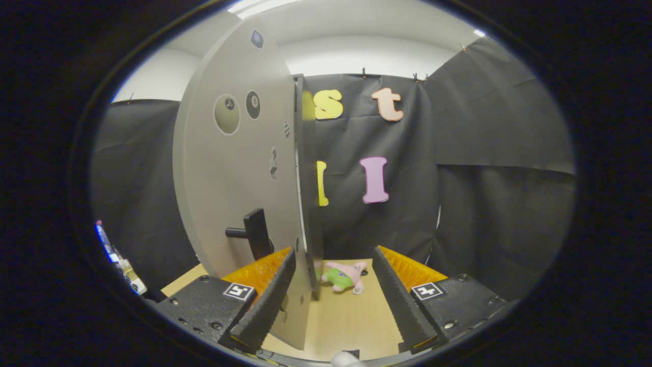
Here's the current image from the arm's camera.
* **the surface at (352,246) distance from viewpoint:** 0.98 meters
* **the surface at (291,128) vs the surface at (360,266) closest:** the surface at (291,128)
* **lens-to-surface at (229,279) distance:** 0.07 meters
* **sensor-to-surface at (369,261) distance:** 0.87 meters
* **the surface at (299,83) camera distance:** 0.40 meters
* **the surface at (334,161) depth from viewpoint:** 0.93 meters
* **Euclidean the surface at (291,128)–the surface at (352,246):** 0.89 meters
